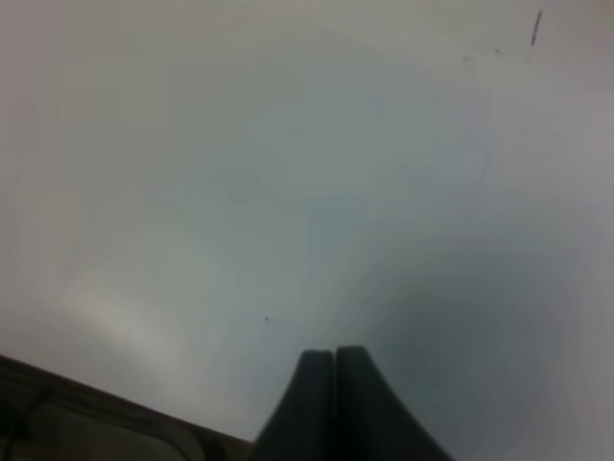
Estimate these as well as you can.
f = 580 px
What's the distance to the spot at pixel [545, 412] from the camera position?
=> 28.9 centimeters.
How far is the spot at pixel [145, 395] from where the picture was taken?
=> 27.6 centimeters.
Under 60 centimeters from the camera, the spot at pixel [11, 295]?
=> Yep.
